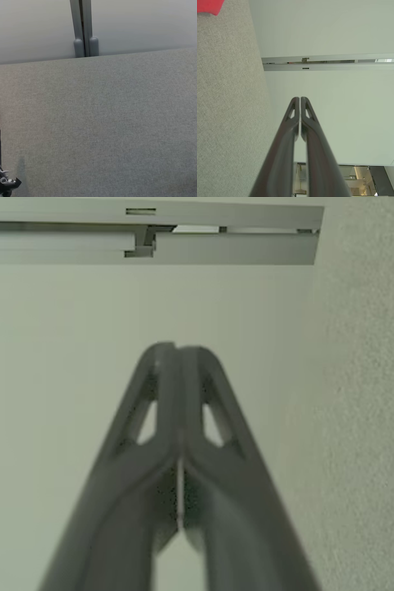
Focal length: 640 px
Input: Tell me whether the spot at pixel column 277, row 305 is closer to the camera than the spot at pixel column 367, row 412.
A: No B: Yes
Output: A
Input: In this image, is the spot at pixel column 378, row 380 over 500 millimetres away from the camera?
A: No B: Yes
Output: A
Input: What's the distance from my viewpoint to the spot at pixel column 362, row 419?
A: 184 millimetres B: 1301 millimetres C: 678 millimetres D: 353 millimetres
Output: D
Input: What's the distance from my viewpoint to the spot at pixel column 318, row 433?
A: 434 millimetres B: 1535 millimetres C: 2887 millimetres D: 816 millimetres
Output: A
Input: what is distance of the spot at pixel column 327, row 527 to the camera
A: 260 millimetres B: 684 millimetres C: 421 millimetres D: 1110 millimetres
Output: C
